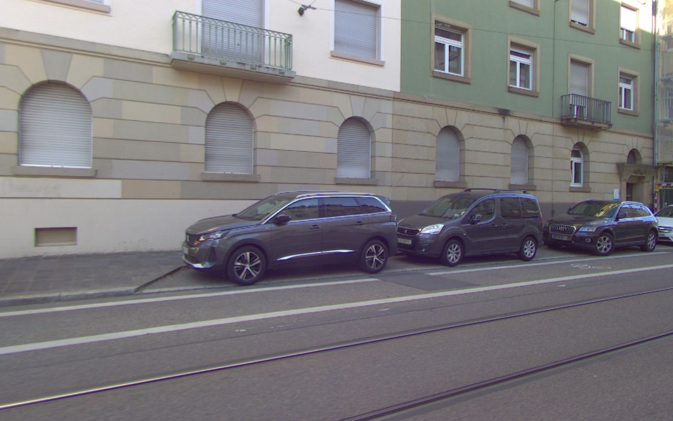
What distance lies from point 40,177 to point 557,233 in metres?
13.9

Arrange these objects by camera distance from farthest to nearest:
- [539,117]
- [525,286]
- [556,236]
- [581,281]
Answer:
[539,117] → [556,236] → [581,281] → [525,286]

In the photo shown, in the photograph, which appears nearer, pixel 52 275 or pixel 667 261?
pixel 52 275

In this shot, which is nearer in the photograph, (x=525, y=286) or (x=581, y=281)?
(x=525, y=286)

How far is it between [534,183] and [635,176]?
808 centimetres

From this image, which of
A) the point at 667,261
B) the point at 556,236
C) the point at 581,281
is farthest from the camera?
the point at 556,236

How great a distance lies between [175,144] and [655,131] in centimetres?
2326

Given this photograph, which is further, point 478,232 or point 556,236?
point 556,236

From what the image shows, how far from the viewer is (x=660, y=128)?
23.2 metres

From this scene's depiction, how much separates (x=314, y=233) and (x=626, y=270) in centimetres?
662

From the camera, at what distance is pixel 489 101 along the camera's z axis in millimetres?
16765

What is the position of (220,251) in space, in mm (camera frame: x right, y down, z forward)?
(-2050, 699, 7975)

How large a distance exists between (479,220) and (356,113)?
514 centimetres

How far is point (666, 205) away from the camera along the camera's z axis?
21913mm

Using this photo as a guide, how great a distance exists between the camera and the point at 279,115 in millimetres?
12524

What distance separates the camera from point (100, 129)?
33.9 ft

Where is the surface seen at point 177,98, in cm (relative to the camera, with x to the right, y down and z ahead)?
(-398, -269, 1115)

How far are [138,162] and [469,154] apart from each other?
11107 millimetres

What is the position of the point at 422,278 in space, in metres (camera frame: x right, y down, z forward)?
(1.62, 1.22, 8.45)

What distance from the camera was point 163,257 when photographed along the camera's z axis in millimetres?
9596

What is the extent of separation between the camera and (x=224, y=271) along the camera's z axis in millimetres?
8617

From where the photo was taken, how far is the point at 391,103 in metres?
14.5

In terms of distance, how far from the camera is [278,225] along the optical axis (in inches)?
333
